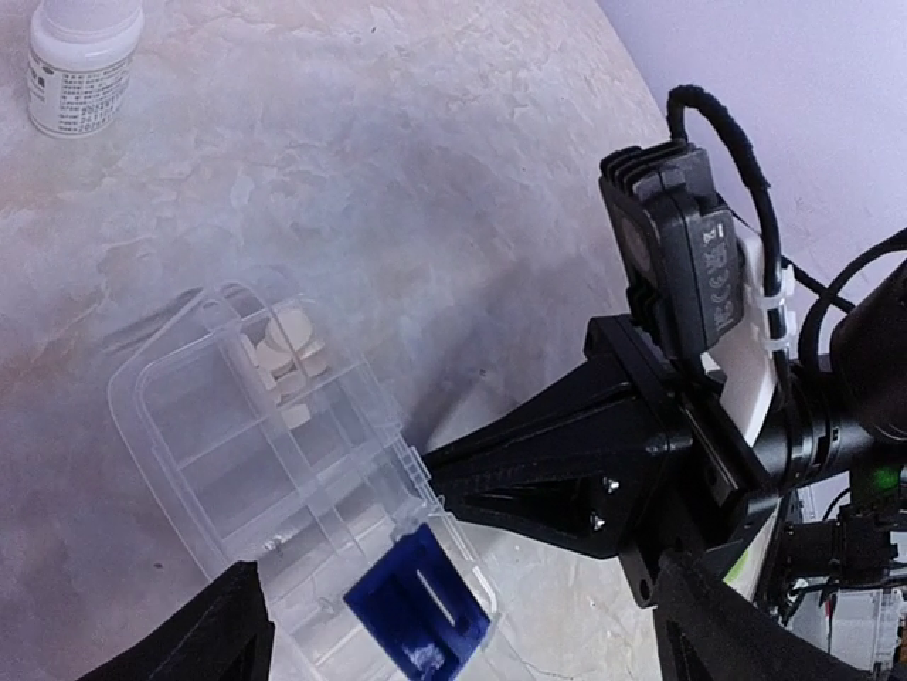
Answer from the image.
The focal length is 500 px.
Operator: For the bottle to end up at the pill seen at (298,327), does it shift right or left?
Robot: right
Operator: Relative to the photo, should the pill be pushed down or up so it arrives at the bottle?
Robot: up
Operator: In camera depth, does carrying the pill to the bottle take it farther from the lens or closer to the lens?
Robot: closer
